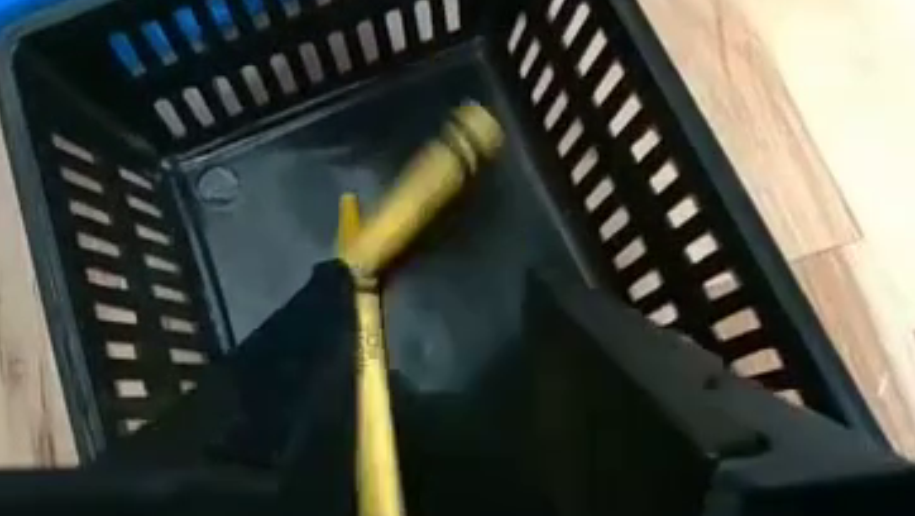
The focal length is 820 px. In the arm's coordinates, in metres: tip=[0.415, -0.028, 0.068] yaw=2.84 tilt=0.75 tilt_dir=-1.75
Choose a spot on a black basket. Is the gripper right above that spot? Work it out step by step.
Black basket: at (612, 208)
Spot straight below the gripper: (462, 371)
Gap right in the picture ≈ 0.033 m
Gap up in the picture ≈ 0.030 m
Picture right, in the arm's axes = (cos(yaw), sin(yaw)) = (cos(2.84), sin(2.84)) = (-0.955, 0.297)
Picture up, in the arm's axes = (-sin(yaw), cos(yaw)) = (-0.297, -0.955)
Move = gap right × picture right + gap up × picture up = 0.033 × (-0.955, 0.297) + 0.030 × (-0.297, -0.955) = (-0.040, -0.019) m
Goal = tip + move = (0.415, -0.028) + (-0.040, -0.019) = (0.375, -0.047) m
Length of the move = √((-0.040)² + (-0.019)²) = 0.044 m
Lined up (within 0.02 m)? 0.044 ≥ 0.02, so no
